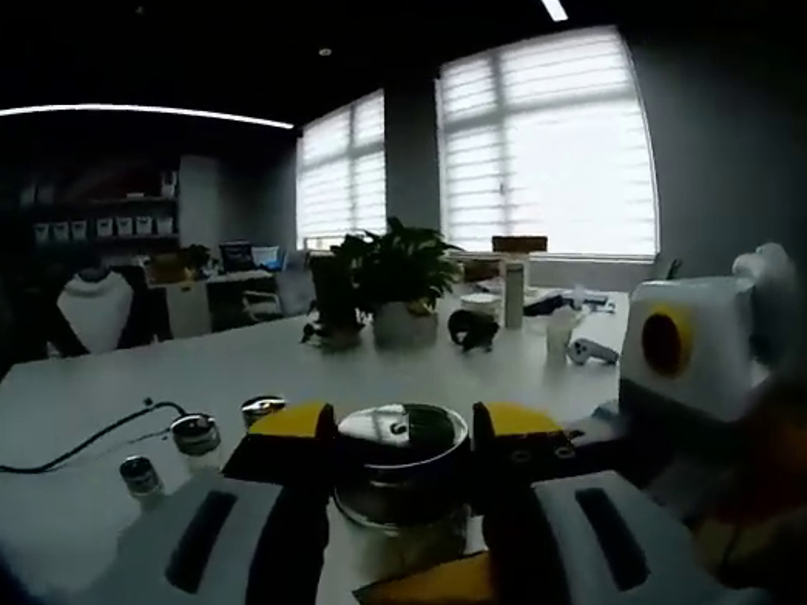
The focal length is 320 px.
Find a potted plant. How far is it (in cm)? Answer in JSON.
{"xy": [401, 269], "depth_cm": 91.1}
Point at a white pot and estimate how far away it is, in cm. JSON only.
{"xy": [398, 327], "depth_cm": 91.0}
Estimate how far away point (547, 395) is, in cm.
54.7
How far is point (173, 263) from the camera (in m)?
2.34
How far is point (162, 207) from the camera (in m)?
3.75
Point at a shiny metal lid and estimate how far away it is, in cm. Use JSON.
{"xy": [391, 436], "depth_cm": 8.8}
